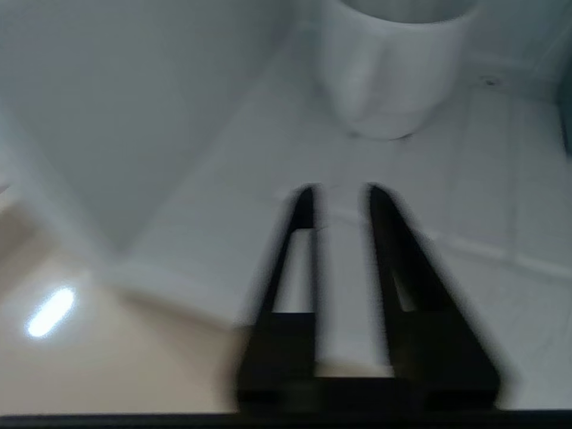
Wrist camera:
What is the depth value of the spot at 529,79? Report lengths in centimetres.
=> It's about 23.6 cm away.
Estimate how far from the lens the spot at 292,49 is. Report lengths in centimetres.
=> Close to 27.2 cm.
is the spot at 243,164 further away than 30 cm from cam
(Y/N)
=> N
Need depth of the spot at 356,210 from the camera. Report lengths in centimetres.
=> Depth: 19.3 cm.
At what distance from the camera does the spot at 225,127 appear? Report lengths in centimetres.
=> 23.3 cm.
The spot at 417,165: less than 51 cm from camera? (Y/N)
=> Y
